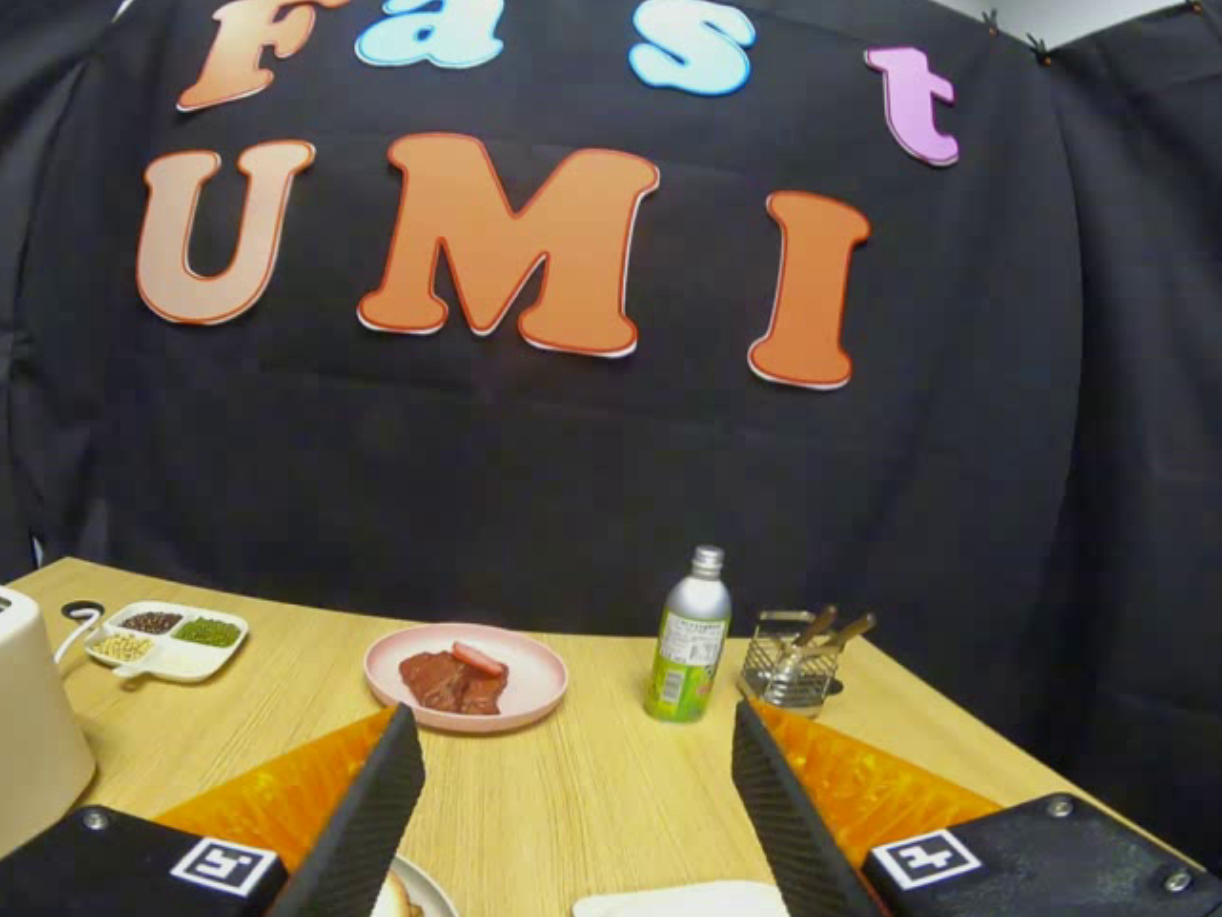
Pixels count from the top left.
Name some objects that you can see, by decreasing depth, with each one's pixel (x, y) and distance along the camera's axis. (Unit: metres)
orange letter: [801, 347]; 0.806 m
orange letter: [166, 283]; 0.787 m
orange letter: [454, 206]; 0.760 m
purple letter: [912, 90]; 0.753 m
pink plate: [538, 683]; 0.596 m
red meat slice: [435, 679]; 0.539 m
green bottle: [692, 635]; 0.531 m
white divided dish: [170, 658]; 0.485 m

